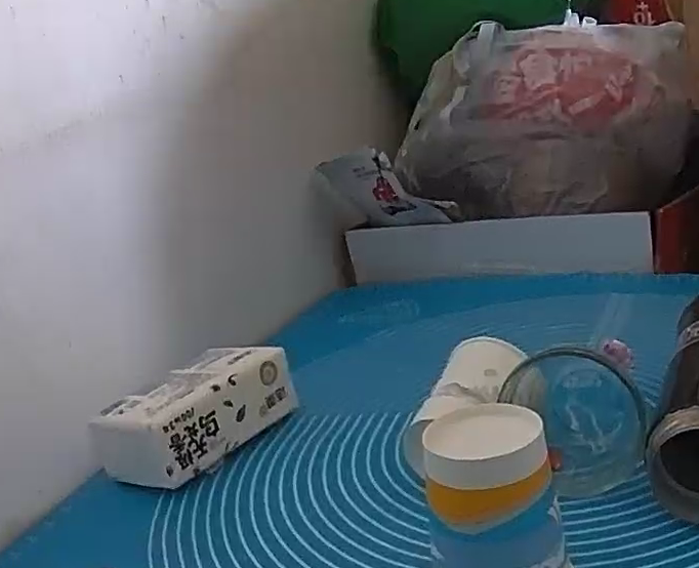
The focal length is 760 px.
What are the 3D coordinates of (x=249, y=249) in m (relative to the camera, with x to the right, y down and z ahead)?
(-0.100, -0.037, 0.771)

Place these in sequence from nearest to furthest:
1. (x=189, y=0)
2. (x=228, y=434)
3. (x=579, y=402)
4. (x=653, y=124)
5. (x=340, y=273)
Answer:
(x=579, y=402)
(x=228, y=434)
(x=189, y=0)
(x=653, y=124)
(x=340, y=273)

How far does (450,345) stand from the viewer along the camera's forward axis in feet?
2.130

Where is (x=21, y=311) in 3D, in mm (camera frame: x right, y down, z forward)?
(-240, 7, 527)

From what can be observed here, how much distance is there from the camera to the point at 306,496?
451 millimetres

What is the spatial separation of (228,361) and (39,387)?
0.144 m

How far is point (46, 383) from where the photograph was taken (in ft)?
1.769

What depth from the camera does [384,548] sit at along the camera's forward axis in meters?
0.379

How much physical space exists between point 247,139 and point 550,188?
319mm

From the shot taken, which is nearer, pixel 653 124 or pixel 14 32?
pixel 14 32

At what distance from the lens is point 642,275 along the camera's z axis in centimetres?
73.4

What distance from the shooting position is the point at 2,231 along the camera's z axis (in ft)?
1.691

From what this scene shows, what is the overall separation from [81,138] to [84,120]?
0.016 meters

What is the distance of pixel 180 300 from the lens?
68.0 cm

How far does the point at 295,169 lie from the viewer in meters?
0.852

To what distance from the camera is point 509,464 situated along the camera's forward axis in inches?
11.18

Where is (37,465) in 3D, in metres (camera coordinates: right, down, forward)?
(-0.233, 0.118, 0.521)

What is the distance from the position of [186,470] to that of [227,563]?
10.2 centimetres

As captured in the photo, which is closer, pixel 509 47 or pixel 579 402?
pixel 579 402

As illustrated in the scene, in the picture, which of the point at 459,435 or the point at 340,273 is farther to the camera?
the point at 340,273

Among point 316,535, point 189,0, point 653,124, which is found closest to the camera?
point 316,535

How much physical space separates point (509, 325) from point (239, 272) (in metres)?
0.269
